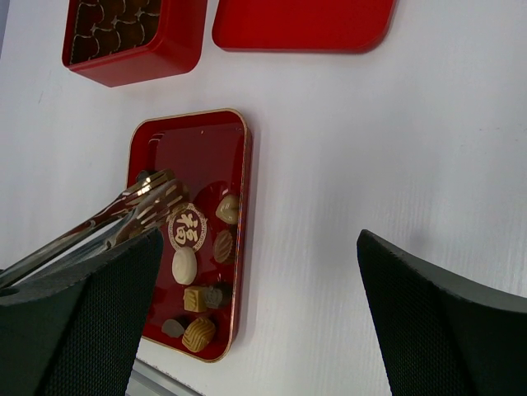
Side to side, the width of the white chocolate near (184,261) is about 2.6 centimetres.
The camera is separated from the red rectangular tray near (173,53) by 33.9 centimetres.
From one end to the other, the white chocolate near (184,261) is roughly 3.8 centimetres.
